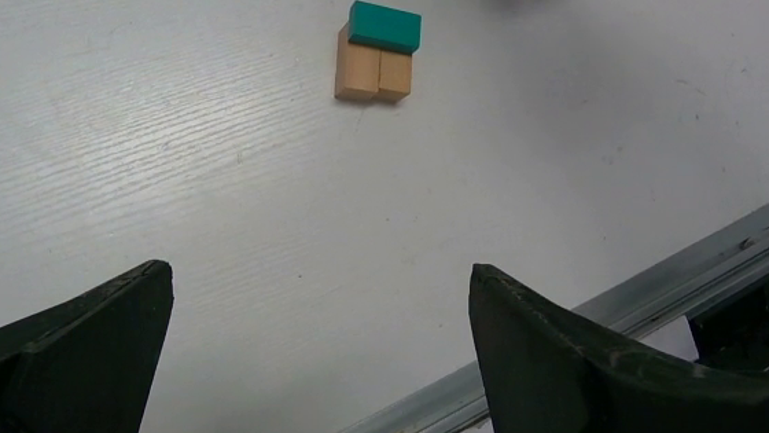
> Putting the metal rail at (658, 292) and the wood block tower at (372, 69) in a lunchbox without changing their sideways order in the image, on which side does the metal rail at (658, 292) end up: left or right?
Right.
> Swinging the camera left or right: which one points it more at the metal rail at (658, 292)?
Right.
